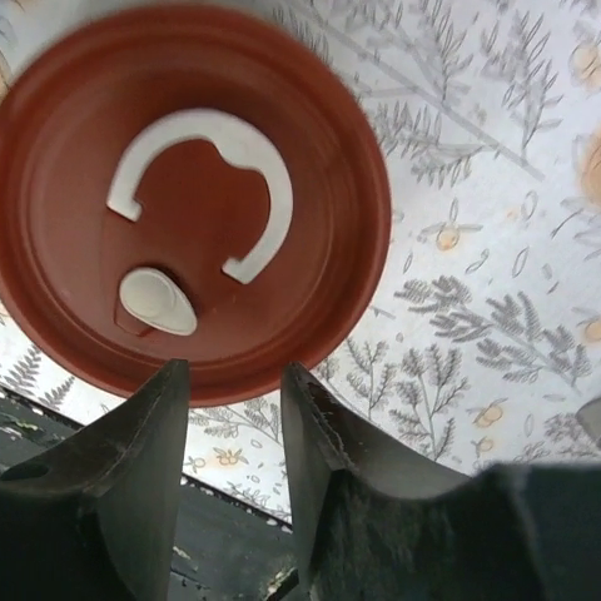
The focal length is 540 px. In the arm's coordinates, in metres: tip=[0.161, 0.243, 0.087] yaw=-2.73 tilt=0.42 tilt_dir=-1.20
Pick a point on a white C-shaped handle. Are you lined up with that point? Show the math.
White C-shaped handle: pixel (248, 150)
Spot straight below the gripper: (233, 344)
Offset right in the image ≈ 0.005 m
Offset up in the image ≈ 0.058 m
Image right, in the arm's axes = (cos(yaw), sin(yaw)) = (cos(-2.73), sin(-2.73)) = (-0.916, -0.400)
Image up, in the arm's axes = (-sin(yaw), cos(yaw)) = (0.400, -0.916)
Move = offset right × image right + offset up × image up = 0.005 × (-0.916, -0.400) + 0.058 × (0.400, -0.916) = (0.019, -0.055) m
Goal = tip + move = (0.161, 0.243) + (0.019, -0.055) = (0.180, 0.188) m
Length of the move = √(0.019² + (-0.055)²) = 0.058 m
Lined up (within 0.02 m)? 0.058 ≥ 0.02, so no
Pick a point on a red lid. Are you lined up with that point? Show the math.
Red lid: pixel (163, 59)
Spot straight below the gripper: (233, 344)
Offset right in the image ≈ -0.016 m
Offset up in the image ≈ 0.079 m
Image right, in the arm's axes = (cos(yaw), sin(yaw)) = (cos(-2.73), sin(-2.73)) = (-0.916, -0.400)
Image up, in the arm's axes = (-sin(yaw), cos(yaw)) = (0.400, -0.916)
Move = offset right × image right + offset up × image up = -0.016 × (-0.916, -0.400) + 0.079 × (0.400, -0.916) = (0.046, -0.066) m
Goal = tip + move = (0.161, 0.243) + (0.046, -0.066) = (0.207, 0.177) m
Length of the move = √(0.046² + (-0.066)²) = 0.080 m
Lined up (within 0.02 m)? 0.080 ≥ 0.02, so no
